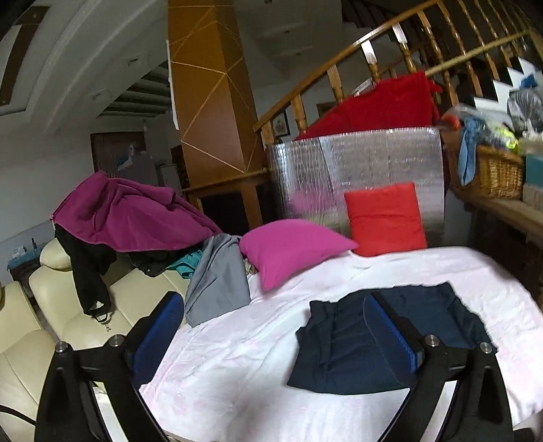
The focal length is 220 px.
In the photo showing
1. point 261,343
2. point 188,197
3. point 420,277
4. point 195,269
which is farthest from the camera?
point 188,197

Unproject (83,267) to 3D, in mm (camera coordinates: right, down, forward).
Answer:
(-590, 137, 500)

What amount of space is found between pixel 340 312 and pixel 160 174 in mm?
4988

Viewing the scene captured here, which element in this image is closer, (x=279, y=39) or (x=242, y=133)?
(x=242, y=133)

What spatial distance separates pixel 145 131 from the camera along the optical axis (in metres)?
4.387

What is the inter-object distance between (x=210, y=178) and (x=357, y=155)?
83.1 centimetres

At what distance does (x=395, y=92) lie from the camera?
0.959 meters

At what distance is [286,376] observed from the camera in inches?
17.56

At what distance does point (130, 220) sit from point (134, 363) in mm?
763

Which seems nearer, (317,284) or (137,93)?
(317,284)

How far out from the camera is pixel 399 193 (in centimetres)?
106.6

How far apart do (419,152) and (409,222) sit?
399mm

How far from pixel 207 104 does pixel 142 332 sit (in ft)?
4.162

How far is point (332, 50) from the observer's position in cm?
325.7

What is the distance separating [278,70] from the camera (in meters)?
3.792

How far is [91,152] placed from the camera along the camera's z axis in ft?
10.138

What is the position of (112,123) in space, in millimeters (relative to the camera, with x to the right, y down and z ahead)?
(-3324, -2085, 3483)

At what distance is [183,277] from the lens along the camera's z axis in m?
0.843

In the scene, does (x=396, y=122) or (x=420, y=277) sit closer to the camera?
(x=420, y=277)

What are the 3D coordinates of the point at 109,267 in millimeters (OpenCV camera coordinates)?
(-595, 163, 648)

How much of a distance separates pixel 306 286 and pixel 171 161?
199.31 inches

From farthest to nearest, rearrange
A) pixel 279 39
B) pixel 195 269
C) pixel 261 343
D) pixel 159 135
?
pixel 159 135, pixel 279 39, pixel 195 269, pixel 261 343

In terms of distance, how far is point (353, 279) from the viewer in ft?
2.684
